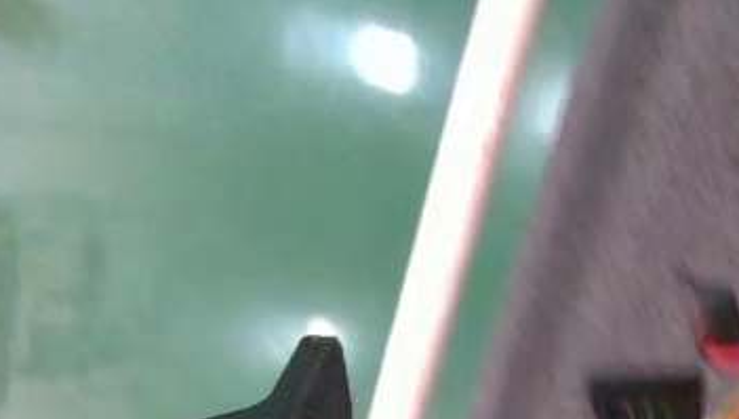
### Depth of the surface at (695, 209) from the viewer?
0.415 metres

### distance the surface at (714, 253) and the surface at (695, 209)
0.024 metres

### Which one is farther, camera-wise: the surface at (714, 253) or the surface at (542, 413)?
the surface at (542, 413)

